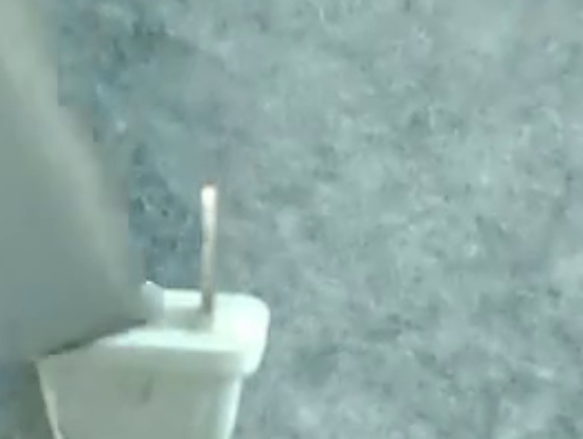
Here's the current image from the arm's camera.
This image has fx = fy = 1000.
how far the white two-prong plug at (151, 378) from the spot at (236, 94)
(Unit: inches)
5.3 inches

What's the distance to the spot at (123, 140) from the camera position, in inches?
9.2 inches

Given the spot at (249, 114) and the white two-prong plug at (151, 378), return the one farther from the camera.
the spot at (249, 114)

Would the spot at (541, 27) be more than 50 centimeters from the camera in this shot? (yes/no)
no

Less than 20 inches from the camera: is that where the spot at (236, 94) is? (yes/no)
yes

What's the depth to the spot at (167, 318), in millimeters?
126 millimeters

